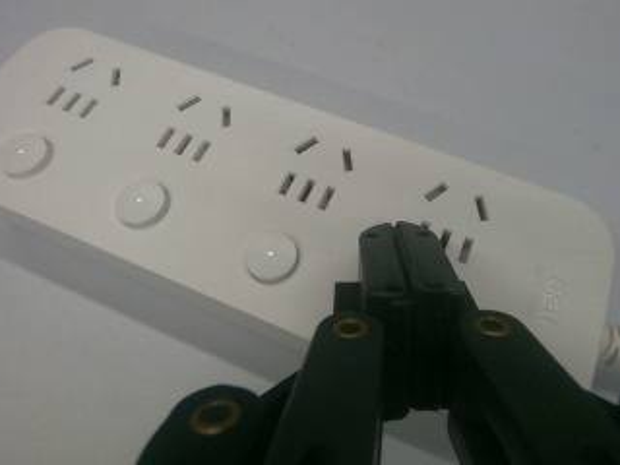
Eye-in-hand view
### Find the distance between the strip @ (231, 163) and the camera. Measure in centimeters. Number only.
13.4

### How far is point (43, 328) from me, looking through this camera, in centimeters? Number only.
14.9

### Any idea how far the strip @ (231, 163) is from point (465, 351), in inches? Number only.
3.7

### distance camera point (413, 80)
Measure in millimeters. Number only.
181

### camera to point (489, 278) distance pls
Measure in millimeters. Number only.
111

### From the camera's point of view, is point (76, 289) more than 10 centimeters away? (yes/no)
Yes

